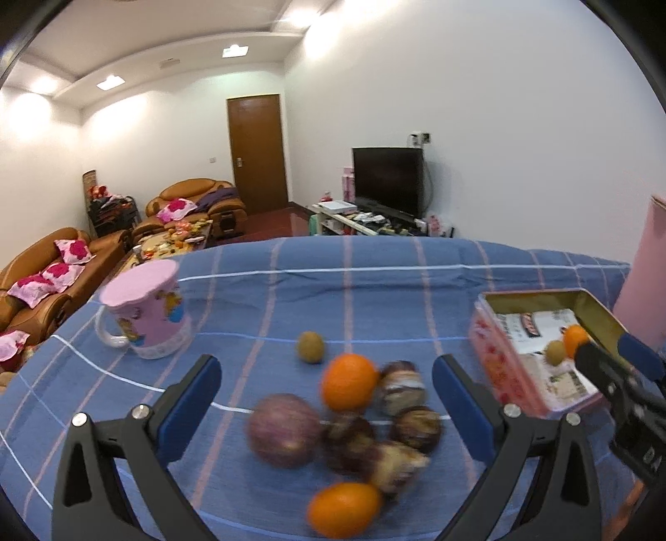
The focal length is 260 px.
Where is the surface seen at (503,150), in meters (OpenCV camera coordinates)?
(0.884, -0.668, 0.902)

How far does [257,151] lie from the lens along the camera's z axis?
3.711 meters

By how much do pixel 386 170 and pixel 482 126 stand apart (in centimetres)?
76.6

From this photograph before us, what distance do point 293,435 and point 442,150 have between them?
5.365ft

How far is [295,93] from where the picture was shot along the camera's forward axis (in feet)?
10.014

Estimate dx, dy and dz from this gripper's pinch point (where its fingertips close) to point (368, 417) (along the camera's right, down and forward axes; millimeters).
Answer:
(33, 65, 41)

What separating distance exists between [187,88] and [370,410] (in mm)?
4688

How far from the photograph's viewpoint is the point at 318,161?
2.969m

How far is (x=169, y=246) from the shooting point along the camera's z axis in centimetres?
158.8

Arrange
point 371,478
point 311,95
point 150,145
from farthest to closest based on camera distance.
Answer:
point 150,145, point 311,95, point 371,478

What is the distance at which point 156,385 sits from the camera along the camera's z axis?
0.636 feet

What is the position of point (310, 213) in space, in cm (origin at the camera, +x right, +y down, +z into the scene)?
(-22.9, -106.8, 373.7)

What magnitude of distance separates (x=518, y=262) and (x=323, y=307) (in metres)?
0.266

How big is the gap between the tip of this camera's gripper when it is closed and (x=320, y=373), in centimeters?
9.4

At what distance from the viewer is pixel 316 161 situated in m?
2.996

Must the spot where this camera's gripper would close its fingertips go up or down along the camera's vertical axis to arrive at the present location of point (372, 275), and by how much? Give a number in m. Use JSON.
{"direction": "up", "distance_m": 0.045}

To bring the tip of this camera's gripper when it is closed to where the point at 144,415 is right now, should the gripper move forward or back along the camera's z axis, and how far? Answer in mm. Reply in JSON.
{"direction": "back", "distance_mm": 74}

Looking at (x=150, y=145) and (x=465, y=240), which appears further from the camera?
(x=150, y=145)

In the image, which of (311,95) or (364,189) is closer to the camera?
(364,189)

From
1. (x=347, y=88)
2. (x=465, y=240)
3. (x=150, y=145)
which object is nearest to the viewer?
(x=465, y=240)

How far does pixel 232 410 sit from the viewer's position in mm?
177

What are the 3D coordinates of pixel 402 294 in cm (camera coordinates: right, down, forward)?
(8.7, 1.1, 27.8)

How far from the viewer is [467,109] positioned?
99.0 cm

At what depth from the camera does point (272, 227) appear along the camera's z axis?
3418 mm

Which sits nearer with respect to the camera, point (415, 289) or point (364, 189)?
point (415, 289)

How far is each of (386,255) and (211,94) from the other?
4.456 meters

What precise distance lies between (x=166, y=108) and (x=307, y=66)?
2297mm
